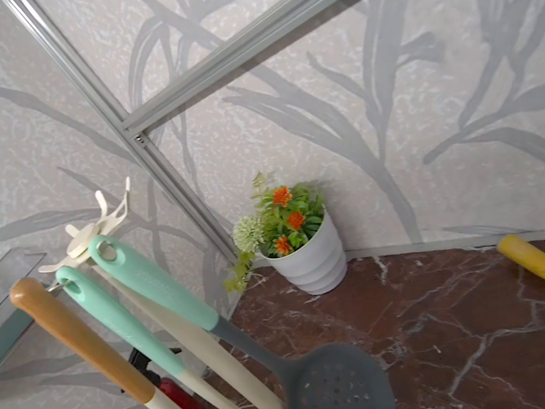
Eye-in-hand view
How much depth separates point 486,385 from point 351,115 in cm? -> 12.0 centimetres
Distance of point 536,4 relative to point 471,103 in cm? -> 10.4 centimetres
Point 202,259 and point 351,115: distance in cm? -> 44.0 centimetres
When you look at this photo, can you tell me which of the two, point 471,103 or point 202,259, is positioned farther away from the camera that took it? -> point 202,259
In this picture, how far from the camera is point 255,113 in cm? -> 62.0 centimetres
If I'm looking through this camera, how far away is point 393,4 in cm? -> 46.3 centimetres
